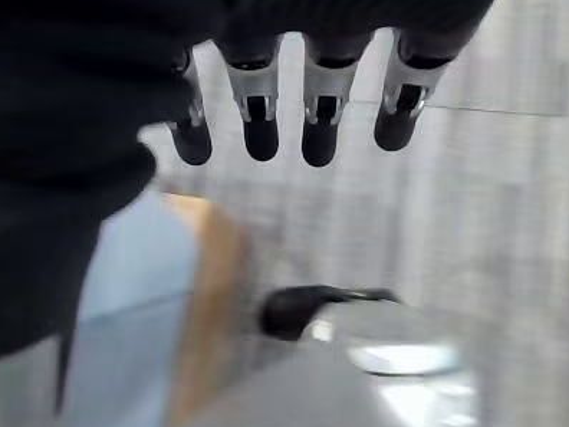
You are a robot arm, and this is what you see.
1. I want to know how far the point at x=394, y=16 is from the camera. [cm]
Looking through the camera, the point at x=394, y=16 is about 10.4 centimetres away.
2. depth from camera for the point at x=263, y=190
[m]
The z-distance from the camera to the point at x=263, y=190 is 0.600 metres.
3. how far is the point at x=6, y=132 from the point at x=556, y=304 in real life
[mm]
Measured point to point, the point at x=556, y=304 and the point at x=6, y=132 are 613 millimetres apart.
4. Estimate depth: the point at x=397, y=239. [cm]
The range from the camera to the point at x=397, y=239 is 57.6 centimetres.
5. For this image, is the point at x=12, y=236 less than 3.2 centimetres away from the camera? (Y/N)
N
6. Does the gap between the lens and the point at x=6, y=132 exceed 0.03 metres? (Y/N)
Y
